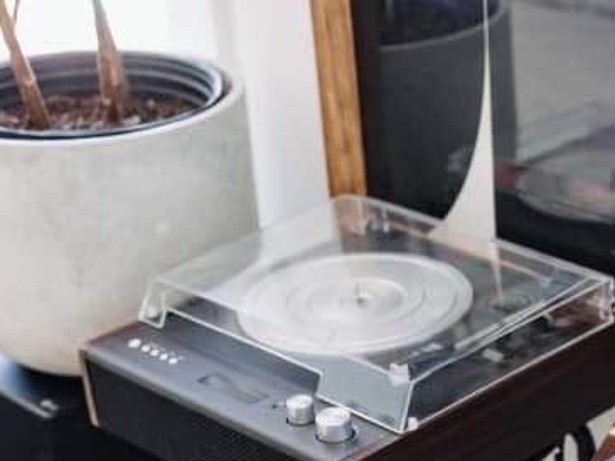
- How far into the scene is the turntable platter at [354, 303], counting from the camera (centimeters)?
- I'd estimate 177.4 centimeters.
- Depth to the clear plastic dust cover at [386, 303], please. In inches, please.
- 69.8 inches, roughly.
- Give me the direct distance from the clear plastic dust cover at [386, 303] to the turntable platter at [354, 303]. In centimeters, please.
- The distance is about 2.5 centimeters.
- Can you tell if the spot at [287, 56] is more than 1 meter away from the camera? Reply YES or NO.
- YES
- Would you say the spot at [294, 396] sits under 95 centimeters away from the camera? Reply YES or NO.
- NO
